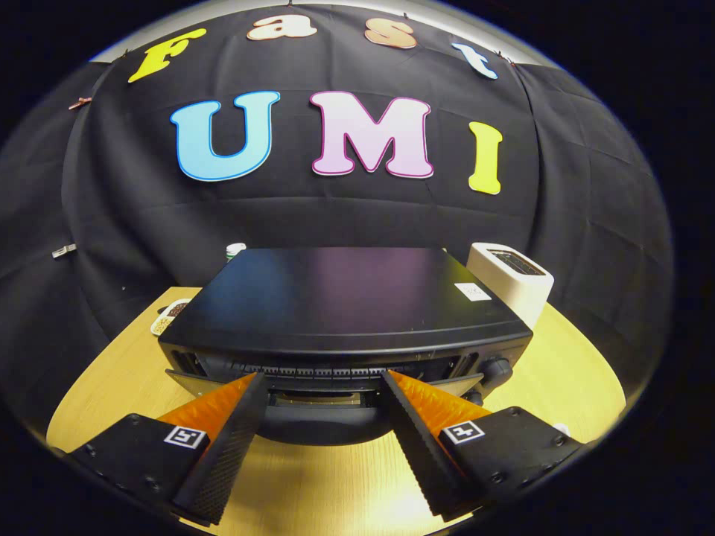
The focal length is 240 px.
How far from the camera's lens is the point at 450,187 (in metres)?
0.726

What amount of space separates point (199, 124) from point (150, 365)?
73.3 cm

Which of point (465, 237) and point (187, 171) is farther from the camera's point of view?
point (465, 237)

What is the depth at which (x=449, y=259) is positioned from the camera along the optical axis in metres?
0.328

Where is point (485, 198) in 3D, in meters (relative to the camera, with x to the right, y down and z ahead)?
(0.475, -0.290, 0.769)

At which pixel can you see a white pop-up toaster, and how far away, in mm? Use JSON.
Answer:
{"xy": [512, 278], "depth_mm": 389}

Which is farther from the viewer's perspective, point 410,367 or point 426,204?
point 426,204

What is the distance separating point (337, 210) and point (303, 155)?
0.210 meters

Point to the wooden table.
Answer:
(586,373)

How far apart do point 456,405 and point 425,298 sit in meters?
0.141

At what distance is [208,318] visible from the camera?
179 millimetres

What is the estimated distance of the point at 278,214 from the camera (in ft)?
2.157

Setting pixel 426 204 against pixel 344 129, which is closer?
pixel 344 129

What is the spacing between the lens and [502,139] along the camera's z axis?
68.7 cm

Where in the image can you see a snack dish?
[170, 315]

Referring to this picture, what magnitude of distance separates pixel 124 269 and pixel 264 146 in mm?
652

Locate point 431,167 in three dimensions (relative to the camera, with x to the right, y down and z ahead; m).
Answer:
(0.243, -0.363, 0.686)

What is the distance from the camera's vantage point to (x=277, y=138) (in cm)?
56.4

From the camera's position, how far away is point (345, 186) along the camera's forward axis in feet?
2.177

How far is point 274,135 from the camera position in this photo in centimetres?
55.8
